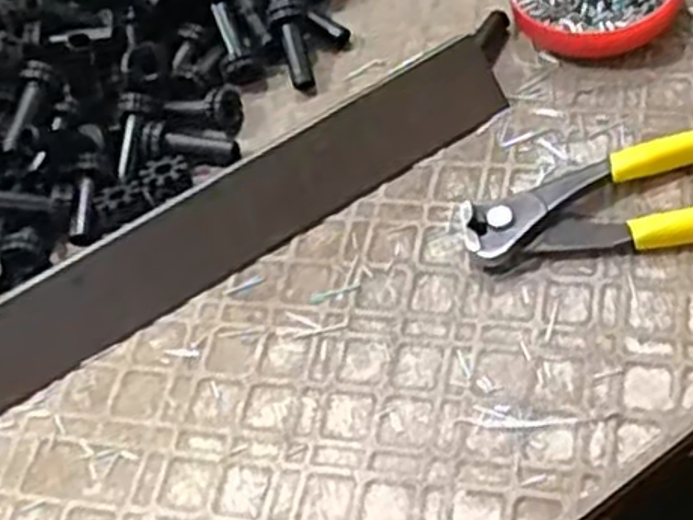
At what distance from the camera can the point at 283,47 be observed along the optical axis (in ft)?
1.460

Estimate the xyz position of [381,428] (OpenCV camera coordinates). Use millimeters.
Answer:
(14, 58, 344)

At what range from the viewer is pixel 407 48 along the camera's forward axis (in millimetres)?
443

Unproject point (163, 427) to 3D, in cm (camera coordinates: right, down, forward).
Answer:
(-6.3, 5.9, 36.8)

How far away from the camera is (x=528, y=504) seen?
31.6 centimetres

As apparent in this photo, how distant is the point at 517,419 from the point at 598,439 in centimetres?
2.8

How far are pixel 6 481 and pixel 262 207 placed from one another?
13.3 cm

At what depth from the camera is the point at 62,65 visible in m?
0.445

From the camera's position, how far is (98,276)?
1.281 ft

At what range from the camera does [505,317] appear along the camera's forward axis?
0.354 m

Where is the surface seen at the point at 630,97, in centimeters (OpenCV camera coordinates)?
(11.9, -6.8, 39.5)

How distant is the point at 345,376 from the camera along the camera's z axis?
0.360m

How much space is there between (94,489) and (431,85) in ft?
0.649

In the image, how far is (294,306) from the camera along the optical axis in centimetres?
38.2

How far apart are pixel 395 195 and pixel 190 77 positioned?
114mm

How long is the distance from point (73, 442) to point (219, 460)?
0.188 ft

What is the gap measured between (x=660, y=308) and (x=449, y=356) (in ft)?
0.255

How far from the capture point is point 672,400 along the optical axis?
1.054 ft
